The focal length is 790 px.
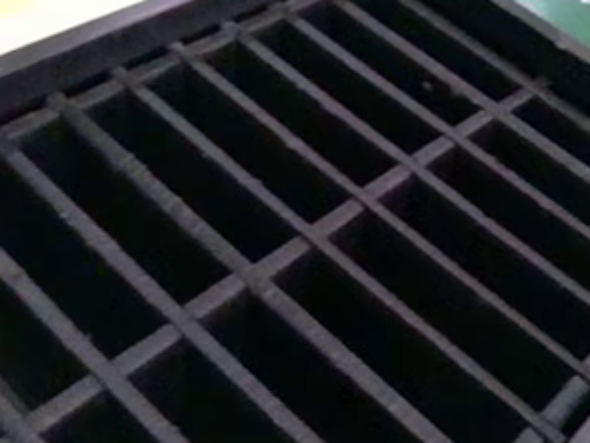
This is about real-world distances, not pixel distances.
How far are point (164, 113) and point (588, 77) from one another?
25.2 cm

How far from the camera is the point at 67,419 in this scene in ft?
1.013

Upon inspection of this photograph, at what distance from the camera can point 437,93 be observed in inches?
18.98

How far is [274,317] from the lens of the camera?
1.160 ft

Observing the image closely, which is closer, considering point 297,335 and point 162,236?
point 297,335

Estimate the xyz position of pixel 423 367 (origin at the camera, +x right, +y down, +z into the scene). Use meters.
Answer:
(0.059, 0.067, 0.356)

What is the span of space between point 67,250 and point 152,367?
0.275 feet

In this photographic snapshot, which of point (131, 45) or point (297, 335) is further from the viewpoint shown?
point (131, 45)

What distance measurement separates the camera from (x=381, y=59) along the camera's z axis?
1.654ft

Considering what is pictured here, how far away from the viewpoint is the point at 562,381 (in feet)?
1.150

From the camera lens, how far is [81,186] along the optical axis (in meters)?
0.434

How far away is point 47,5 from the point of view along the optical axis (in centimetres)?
68.1

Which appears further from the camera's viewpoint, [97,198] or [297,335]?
[97,198]

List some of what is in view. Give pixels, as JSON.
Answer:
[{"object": "tray", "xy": [391, 299]}]

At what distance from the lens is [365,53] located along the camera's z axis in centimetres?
51.1

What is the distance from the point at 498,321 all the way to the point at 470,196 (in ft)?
0.326

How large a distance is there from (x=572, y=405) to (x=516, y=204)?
12.9 centimetres

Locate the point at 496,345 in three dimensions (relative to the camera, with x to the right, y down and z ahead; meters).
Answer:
(0.097, 0.060, 0.372)
